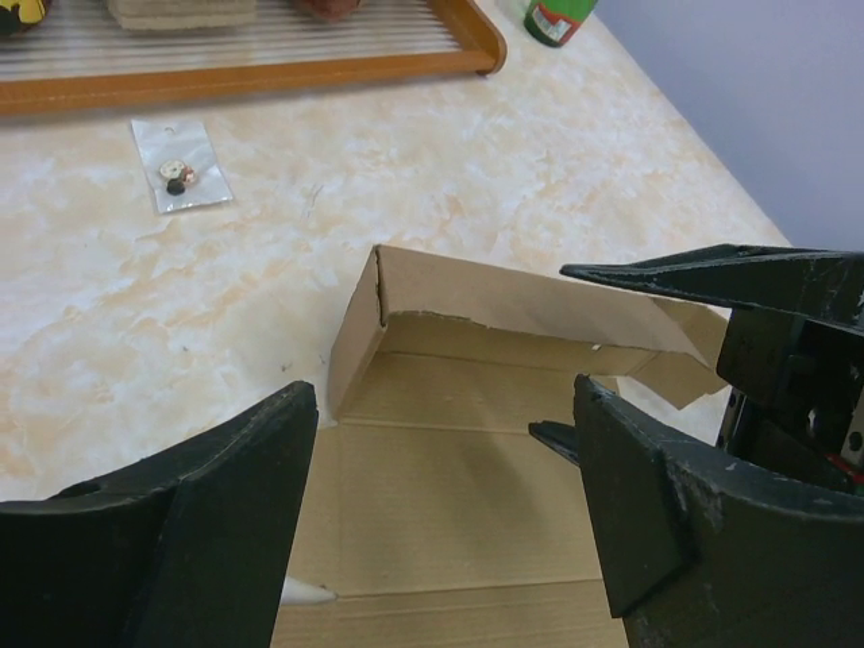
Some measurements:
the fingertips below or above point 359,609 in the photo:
above
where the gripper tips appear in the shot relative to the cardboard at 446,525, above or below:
above
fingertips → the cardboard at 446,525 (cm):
17.8
